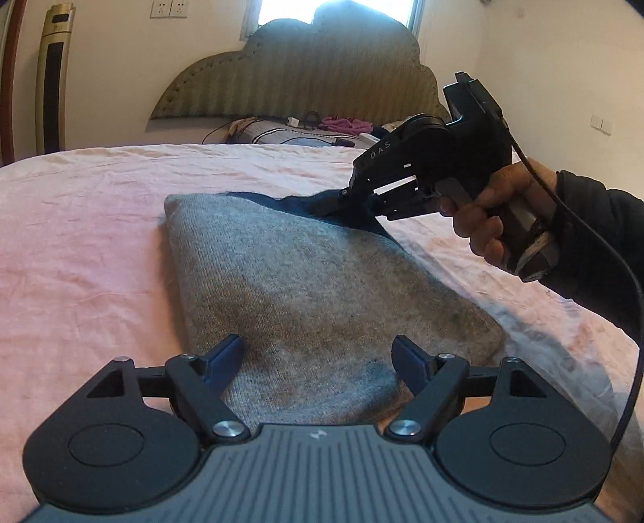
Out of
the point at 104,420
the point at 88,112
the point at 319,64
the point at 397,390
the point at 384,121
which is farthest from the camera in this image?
the point at 384,121

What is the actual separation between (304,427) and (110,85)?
4.653 feet

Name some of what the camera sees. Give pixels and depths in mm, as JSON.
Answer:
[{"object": "sock", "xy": [306, 289], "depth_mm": 174}, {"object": "pink sheet", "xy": [80, 250], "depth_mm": 223}, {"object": "headboard", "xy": [297, 80], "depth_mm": 1290}]

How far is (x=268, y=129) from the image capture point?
106.8cm

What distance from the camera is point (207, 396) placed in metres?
0.073

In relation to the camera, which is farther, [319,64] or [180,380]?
[319,64]

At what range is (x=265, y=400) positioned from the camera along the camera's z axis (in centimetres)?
12.2

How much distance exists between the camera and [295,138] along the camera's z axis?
96.1 cm

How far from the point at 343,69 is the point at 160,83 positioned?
943 millimetres

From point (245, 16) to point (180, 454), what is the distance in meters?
1.568

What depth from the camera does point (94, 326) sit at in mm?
161

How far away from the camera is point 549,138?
1480 mm

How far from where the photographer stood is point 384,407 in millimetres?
135

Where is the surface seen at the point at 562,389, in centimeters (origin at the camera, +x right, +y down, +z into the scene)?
(21.5, 10.6, 18.1)

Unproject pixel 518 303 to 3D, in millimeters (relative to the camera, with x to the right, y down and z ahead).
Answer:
(225, 40, 282)

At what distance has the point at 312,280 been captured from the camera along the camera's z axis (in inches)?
7.27

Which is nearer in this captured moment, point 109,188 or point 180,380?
point 180,380

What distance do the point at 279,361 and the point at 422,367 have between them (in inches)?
2.63
